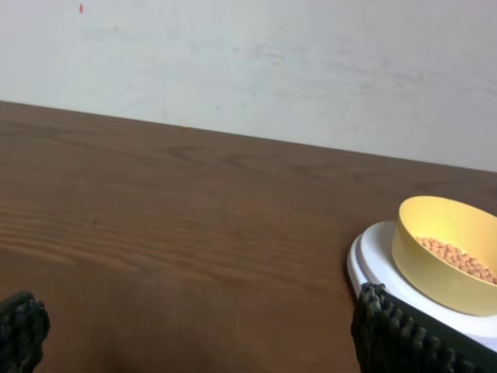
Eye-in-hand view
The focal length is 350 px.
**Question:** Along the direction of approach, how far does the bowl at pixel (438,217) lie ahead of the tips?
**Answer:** Still 8.8in.

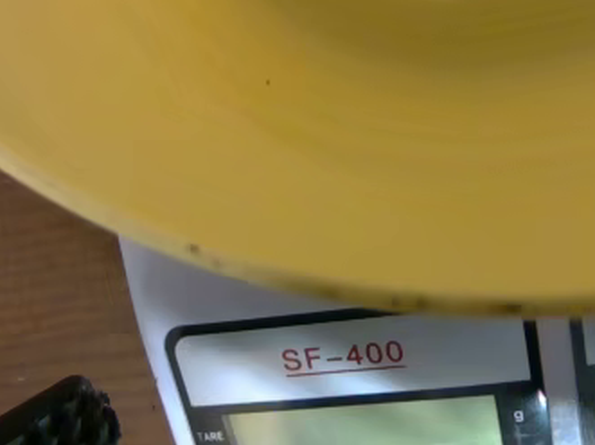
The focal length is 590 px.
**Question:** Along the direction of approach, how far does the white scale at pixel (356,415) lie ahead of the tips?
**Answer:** Still 0.3in.

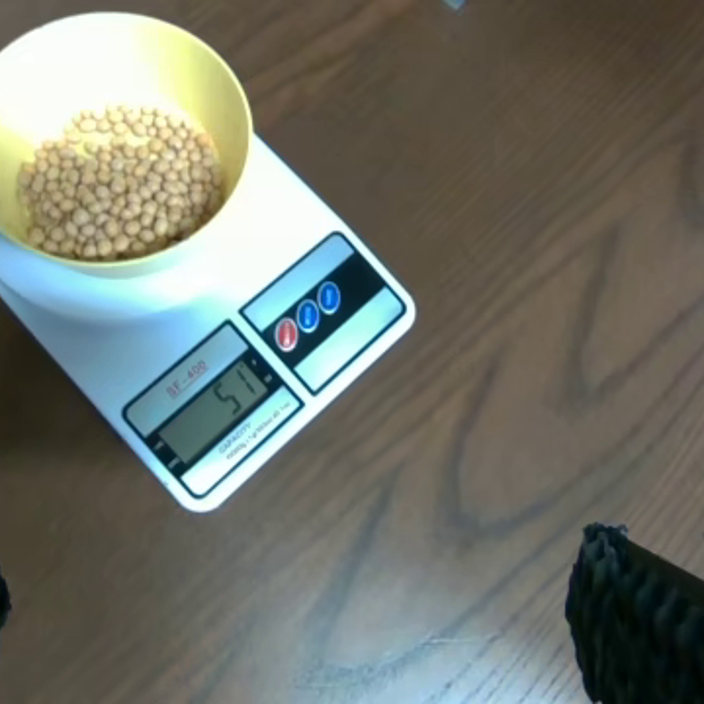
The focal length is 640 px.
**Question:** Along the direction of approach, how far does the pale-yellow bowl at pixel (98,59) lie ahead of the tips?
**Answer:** Still 9.8in.

